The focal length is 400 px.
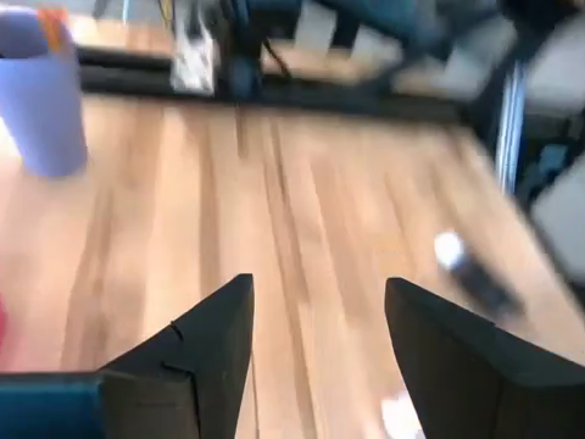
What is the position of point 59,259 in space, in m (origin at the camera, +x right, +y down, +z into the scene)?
(-0.201, 0.034, 0.333)

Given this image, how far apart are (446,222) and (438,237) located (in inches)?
1.18

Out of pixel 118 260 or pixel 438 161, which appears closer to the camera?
pixel 118 260

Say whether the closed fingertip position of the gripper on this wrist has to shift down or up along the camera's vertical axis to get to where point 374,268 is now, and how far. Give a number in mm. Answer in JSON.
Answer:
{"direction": "down", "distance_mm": 30}

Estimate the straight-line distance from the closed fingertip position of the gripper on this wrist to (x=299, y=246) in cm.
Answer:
29.1

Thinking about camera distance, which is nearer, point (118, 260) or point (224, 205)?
point (118, 260)

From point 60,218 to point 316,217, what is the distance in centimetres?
25.0

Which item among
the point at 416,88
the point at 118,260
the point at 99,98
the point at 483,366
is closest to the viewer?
the point at 483,366

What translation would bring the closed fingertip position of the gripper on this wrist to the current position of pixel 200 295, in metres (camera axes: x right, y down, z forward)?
(-0.088, 0.046, 0.233)

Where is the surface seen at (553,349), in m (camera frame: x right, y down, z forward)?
(0.261, 0.129, 0.394)

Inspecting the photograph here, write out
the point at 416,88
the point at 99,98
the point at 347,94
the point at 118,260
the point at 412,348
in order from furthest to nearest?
the point at 416,88
the point at 347,94
the point at 99,98
the point at 118,260
the point at 412,348

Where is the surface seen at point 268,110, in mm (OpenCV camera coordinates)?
(-32, -146, 529)

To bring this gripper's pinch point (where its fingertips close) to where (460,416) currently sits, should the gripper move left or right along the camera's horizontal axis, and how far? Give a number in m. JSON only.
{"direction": "right", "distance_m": 0.022}

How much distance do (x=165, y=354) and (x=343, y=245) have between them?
14.13 inches

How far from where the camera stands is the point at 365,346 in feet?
1.143

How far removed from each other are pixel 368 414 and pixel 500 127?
445mm

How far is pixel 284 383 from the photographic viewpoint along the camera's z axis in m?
0.312

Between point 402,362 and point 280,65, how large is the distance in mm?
541

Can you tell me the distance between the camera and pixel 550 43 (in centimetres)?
49.6

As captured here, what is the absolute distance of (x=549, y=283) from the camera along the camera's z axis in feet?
1.475

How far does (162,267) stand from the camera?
0.351 metres

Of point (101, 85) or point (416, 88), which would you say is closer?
point (101, 85)

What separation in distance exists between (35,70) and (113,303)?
19.0cm

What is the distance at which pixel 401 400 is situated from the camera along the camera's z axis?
0.313 metres

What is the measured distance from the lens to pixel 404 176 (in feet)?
1.673

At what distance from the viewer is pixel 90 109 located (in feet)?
1.493

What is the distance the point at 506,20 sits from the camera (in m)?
0.482
